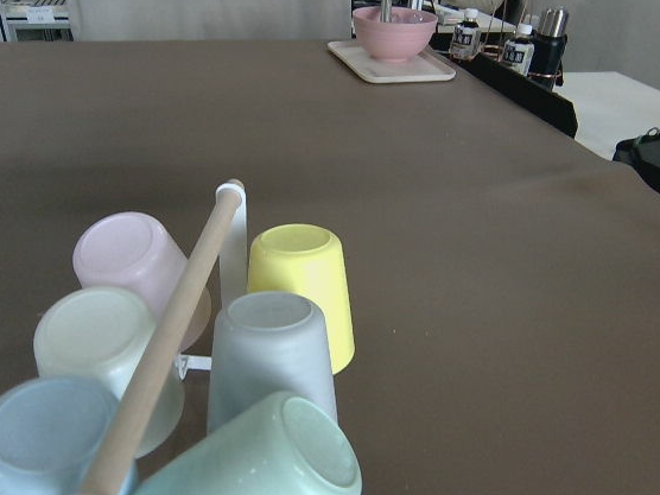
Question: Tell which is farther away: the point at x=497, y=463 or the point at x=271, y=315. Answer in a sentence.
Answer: Comparing the point at x=497, y=463 with the point at x=271, y=315, the object at greater depth is the point at x=497, y=463.

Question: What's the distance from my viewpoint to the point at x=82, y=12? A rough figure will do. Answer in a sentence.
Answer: The point at x=82, y=12 lies at roughly 176 cm from the camera.

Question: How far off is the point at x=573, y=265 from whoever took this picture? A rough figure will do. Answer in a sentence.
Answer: From the viewpoint of this photo, the point at x=573, y=265 is 62 cm away.

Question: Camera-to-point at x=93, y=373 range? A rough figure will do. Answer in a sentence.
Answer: From the viewpoint of this photo, the point at x=93, y=373 is 25 cm away.

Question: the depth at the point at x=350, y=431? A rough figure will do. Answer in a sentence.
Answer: The camera is separated from the point at x=350, y=431 by 42 cm.

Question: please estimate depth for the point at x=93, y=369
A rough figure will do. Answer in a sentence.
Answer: The distance from the camera to the point at x=93, y=369 comes out to 26 cm.

